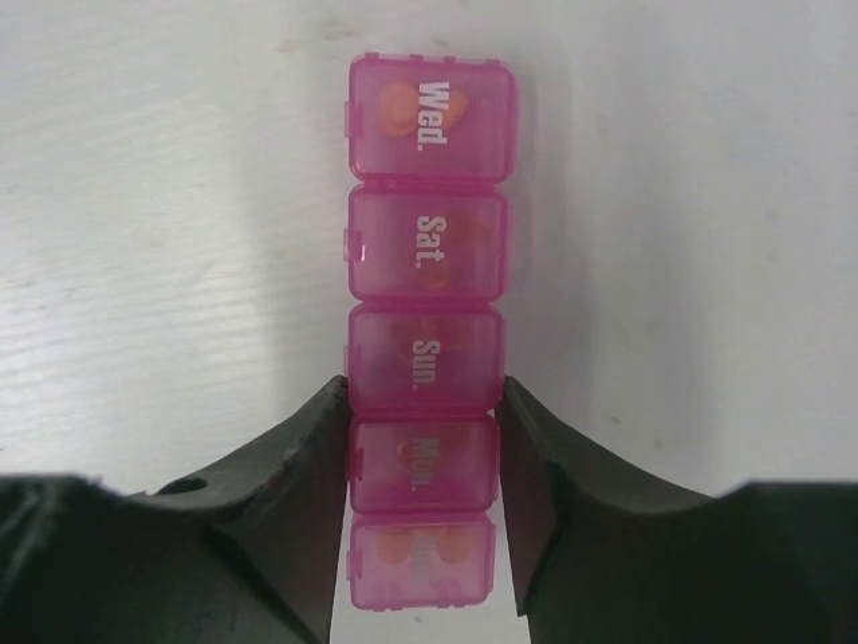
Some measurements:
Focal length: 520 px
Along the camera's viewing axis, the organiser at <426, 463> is 0.134 m out.
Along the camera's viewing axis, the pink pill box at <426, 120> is 0.121 m out.
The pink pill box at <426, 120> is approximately 0.028 m in width.
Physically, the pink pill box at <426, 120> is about 0.041 m in length.
